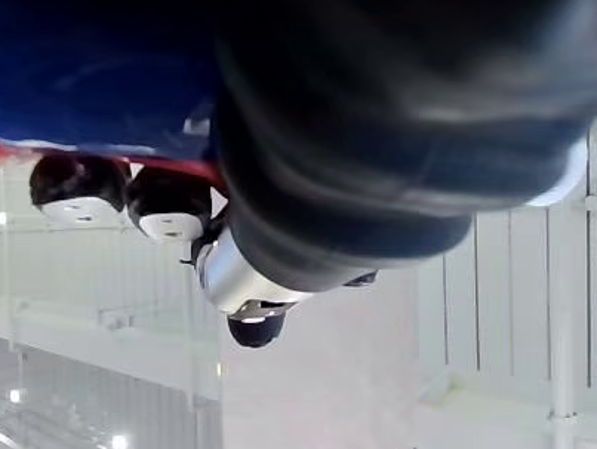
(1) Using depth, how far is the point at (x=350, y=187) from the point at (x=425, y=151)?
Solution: About 1.1 centimeters
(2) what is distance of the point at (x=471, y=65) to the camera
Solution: About 6.5 centimeters
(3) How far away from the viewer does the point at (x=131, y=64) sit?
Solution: About 6.1 centimeters
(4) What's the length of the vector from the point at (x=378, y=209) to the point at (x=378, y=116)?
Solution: About 1.6 centimeters
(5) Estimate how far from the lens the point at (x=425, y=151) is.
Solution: About 6.6 centimeters
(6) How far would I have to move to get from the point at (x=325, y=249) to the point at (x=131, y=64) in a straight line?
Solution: About 4.5 centimeters
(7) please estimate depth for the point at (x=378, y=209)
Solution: About 7.4 centimeters
